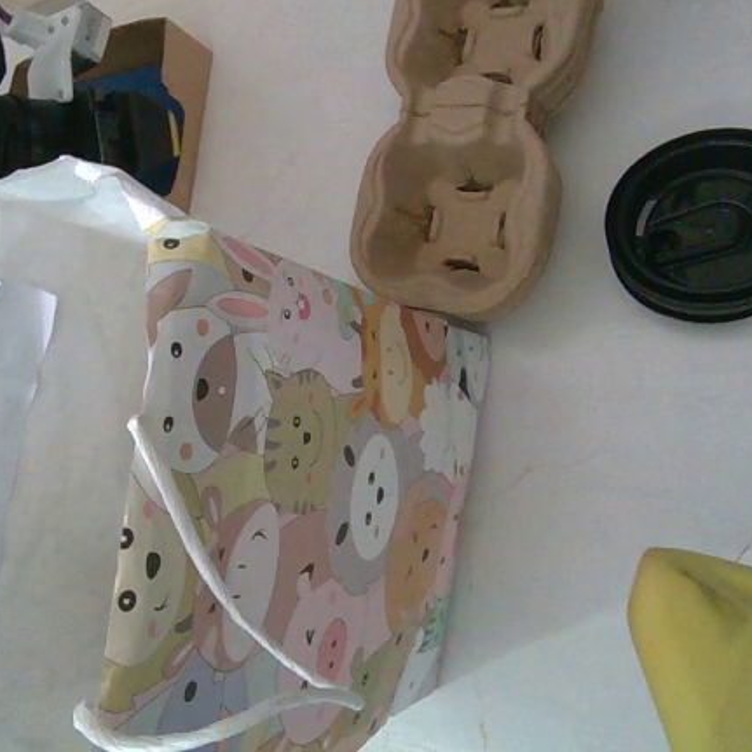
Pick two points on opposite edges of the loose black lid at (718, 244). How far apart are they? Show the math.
True size ≈ 9.2 cm
Endpoints: (718, 129), (718, 321)
Size in the image = 321 - 129 = 192 px
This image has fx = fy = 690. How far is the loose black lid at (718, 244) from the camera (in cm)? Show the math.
Depth = focal length · true size / size in the image = 690 · 9.2 / 192 = 33.1 cm
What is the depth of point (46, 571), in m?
0.305
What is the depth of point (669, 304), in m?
0.326
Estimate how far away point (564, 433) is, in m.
0.377
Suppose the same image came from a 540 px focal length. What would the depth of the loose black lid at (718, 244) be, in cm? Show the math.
Depth = focal length · true size / size in the image = 540 · 9.2 / 192 = 25.9 cm
